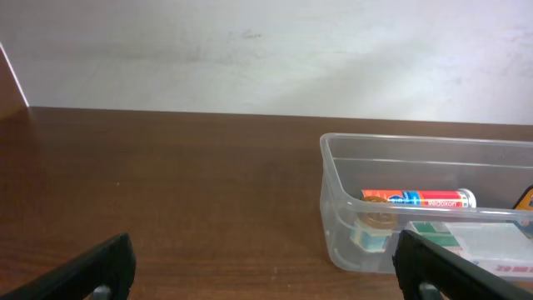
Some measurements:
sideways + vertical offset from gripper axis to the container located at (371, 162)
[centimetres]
13.4 centimeters right, 9.5 centimeters down.
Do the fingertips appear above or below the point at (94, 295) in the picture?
Above.
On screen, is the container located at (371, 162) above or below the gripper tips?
Above.
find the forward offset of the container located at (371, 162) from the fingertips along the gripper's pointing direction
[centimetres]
23.7 centimeters.
